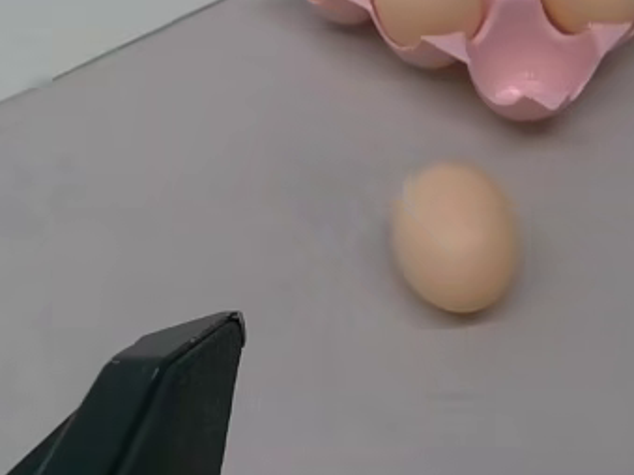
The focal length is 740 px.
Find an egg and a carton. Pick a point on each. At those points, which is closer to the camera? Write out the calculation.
Egg: pixel (453, 236), depth ~ 21.0 cm
Carton: pixel (518, 53), depth ~ 28.7 cm
Compare the depths: 21.0 < 28.7
Answer: egg
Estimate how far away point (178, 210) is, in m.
0.253
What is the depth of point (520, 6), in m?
0.280
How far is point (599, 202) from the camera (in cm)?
26.4
